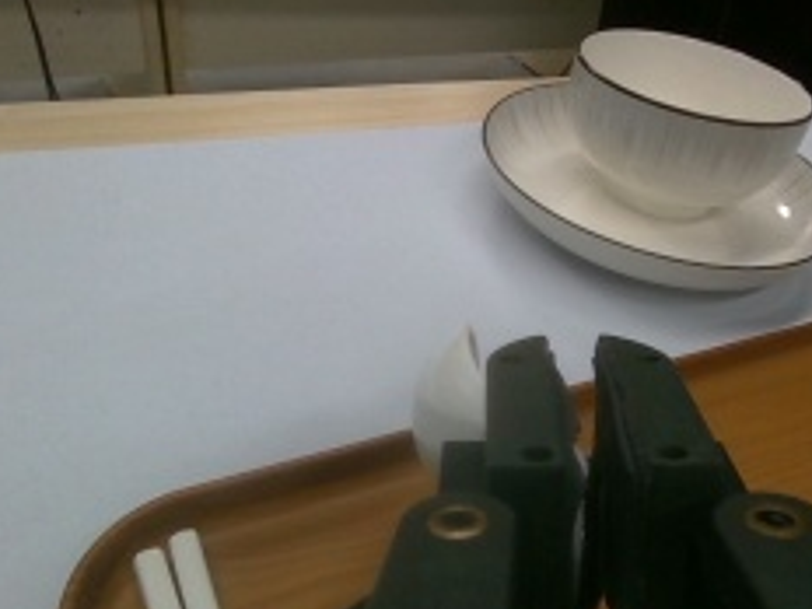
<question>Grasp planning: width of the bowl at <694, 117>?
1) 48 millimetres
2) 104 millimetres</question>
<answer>2) 104 millimetres</answer>
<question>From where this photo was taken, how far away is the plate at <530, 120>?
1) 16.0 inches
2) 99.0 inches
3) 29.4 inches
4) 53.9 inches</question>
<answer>1) 16.0 inches</answer>
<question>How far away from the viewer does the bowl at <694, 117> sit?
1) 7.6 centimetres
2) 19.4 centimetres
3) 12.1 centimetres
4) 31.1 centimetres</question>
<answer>4) 31.1 centimetres</answer>
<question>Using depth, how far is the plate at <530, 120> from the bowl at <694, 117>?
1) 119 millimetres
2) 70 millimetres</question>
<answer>1) 119 millimetres</answer>
